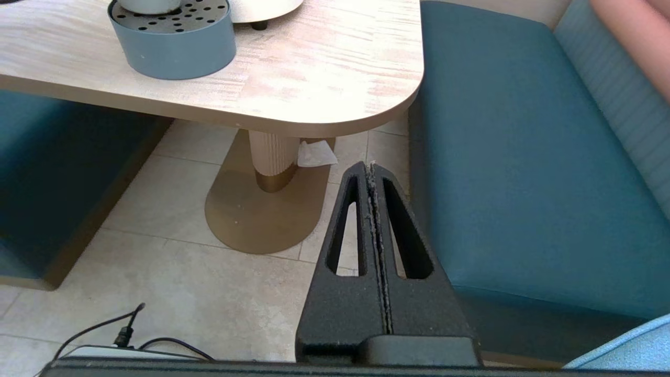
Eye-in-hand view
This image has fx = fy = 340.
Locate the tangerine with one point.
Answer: No tangerine in this image.
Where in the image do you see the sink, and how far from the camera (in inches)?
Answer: Not visible.
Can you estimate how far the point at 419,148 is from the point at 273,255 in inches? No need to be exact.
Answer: 21 inches.
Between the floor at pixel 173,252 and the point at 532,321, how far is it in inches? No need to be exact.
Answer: 36 inches.
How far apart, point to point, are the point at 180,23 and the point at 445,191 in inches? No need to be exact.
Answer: 22 inches.
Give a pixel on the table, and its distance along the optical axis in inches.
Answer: 314,67, 15 inches
